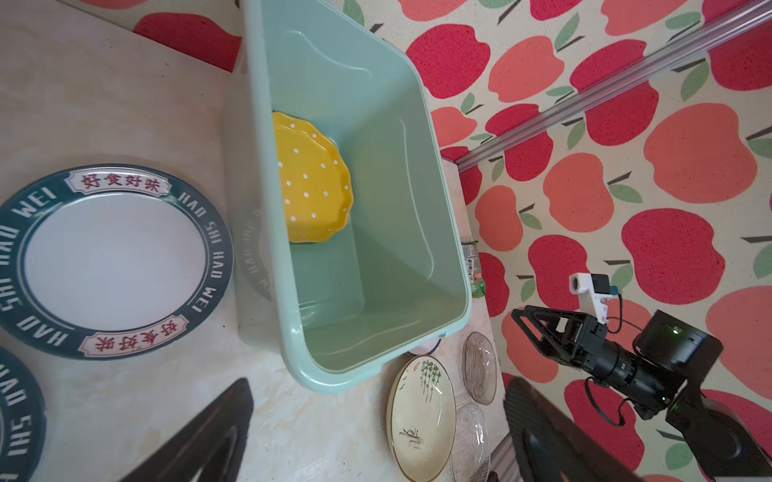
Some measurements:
### How far is the yellow plate seen at 317,195 from the end of the gripper fingers? Use a full sentence.
The distance separating the yellow plate seen at 317,195 from the fingertips is 38.0 centimetres.

### Looking at the gripper, is the lettered plate seen at 116,246 off to its left or its right? Use a full sentence.
For alignment with the lettered plate seen at 116,246, the direction of travel is left.

### Is the separation between the lettered-rim plate seen at 95,347 and the tool tip below 40 centimetres? Write 1 for yes and 0 for no.
1

